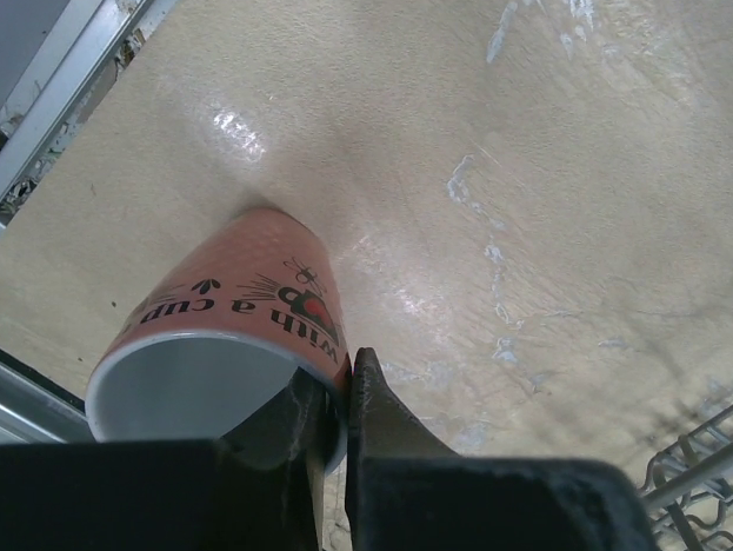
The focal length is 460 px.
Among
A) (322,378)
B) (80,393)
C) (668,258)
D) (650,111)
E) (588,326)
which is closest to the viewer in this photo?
(322,378)

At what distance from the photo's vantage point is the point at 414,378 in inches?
8.93

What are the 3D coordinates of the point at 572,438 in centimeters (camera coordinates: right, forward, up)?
(11.0, 24.2, -8.7)

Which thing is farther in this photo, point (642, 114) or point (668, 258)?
point (668, 258)

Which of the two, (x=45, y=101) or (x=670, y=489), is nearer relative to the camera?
(x=670, y=489)

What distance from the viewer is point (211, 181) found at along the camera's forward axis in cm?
17.9

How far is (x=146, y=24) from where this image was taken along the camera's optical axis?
0.528 feet

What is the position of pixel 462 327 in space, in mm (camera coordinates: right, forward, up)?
(44, 209, -24)

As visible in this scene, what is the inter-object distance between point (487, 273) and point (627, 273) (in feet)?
0.19

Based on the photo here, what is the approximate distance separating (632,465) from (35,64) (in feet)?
1.12

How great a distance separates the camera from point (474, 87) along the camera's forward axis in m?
0.15

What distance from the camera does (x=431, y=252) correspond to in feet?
0.62

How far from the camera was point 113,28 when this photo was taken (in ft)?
0.55

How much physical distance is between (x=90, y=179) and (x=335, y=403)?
0.14 metres

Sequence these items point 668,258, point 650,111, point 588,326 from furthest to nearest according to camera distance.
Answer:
point 588,326
point 668,258
point 650,111

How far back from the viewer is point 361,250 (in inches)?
7.51

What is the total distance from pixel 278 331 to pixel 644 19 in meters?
0.15

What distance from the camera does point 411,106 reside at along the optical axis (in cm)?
15.9

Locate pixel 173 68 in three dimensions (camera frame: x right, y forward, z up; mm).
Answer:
(-67, 158, 71)

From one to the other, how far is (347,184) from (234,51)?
59 millimetres

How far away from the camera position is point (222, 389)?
0.481 ft

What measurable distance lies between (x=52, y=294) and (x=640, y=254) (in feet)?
0.86
